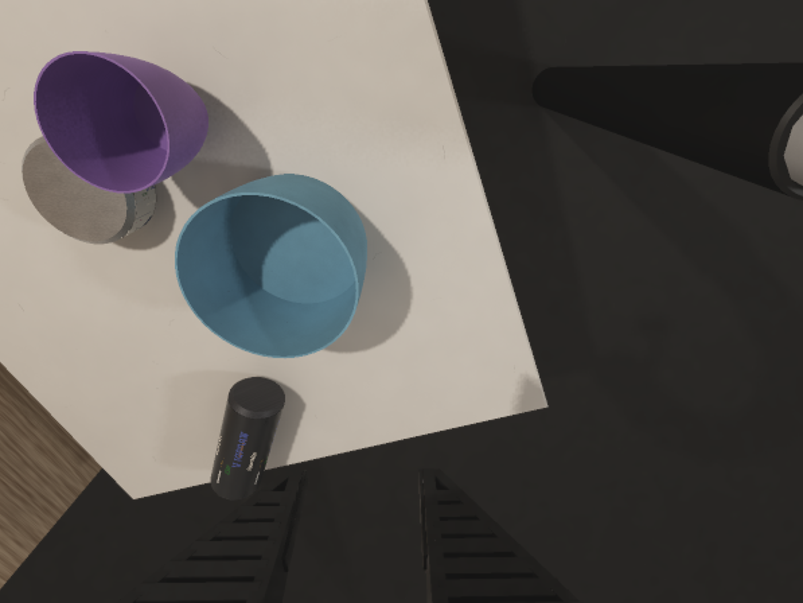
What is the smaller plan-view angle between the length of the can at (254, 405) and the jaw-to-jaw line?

Roughly 71 deg.

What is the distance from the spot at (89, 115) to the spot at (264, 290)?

Roughly 6.9 inches.

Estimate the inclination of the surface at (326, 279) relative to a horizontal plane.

Roughly 0 deg.

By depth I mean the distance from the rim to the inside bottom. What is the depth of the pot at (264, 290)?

Roughly 2.9 inches.

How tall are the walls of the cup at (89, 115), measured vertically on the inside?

Roughly 2.8 inches.

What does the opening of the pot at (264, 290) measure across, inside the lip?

Roughly 4.9 inches.

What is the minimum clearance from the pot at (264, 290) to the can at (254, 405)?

Roughly 3.6 inches.

